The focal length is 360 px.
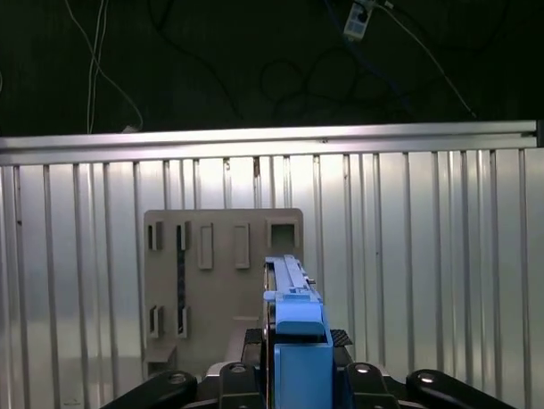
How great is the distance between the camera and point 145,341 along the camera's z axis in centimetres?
47.0

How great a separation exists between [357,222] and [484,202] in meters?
0.177

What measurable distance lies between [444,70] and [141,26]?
1.143 metres

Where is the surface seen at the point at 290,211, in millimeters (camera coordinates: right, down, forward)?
(24, 9, 465)

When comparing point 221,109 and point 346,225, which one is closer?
point 346,225

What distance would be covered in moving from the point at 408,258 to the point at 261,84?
3.317 feet

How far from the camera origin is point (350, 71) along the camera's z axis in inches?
51.90

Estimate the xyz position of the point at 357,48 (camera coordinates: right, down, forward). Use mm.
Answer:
(316, -577, 1315)

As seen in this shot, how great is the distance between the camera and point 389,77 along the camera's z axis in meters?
1.322

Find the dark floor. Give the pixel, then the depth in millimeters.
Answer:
(211, 63), 1313 millimeters

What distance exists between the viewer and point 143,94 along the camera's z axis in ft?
4.302

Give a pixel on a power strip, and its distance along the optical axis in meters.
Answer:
[355, 12], 1.310 meters

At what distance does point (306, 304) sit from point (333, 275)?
0.350 meters

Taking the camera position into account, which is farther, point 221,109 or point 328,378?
point 221,109

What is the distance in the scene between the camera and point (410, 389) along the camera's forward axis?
0.107 m

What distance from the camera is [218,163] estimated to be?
471 mm

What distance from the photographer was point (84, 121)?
1.309 metres

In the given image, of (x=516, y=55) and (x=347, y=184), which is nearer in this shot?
(x=347, y=184)

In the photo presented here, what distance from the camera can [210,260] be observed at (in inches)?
17.84
